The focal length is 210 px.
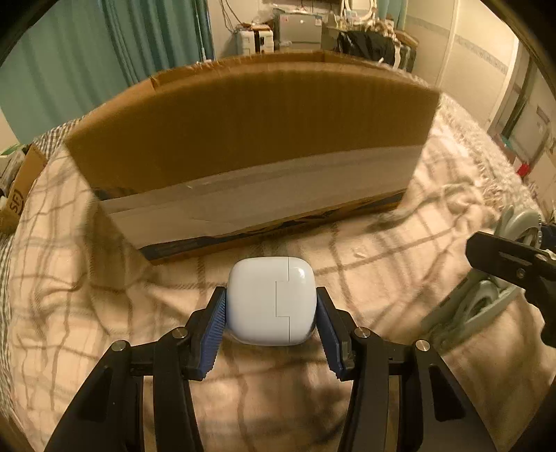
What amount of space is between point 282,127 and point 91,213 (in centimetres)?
18.9

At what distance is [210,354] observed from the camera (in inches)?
3.08

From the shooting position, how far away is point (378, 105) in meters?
0.08

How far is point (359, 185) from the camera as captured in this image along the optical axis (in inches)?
4.85

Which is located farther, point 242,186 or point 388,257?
point 388,257

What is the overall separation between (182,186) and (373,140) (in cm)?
10.1

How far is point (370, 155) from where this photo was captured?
0.11 metres

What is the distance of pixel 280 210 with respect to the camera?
0.12m

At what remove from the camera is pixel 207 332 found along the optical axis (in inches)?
3.15

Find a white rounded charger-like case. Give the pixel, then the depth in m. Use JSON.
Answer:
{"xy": [272, 301], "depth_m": 0.103}

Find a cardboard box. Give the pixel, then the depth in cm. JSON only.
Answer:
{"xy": [243, 132], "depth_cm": 8.1}

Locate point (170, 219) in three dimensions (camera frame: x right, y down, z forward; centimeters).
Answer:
(-5.4, -1.0, 10.8)

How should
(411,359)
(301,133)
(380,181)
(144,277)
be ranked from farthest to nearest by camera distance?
(144,277) → (380,181) → (301,133) → (411,359)

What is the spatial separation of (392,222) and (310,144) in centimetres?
11.6

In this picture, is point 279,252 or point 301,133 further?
point 279,252

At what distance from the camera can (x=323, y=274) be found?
0.14 meters

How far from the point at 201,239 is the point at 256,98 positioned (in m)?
0.09

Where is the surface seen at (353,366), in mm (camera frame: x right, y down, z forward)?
(31, 47, 64)

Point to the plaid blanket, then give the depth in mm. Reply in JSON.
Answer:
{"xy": [87, 278], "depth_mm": 142}

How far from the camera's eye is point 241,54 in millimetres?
179
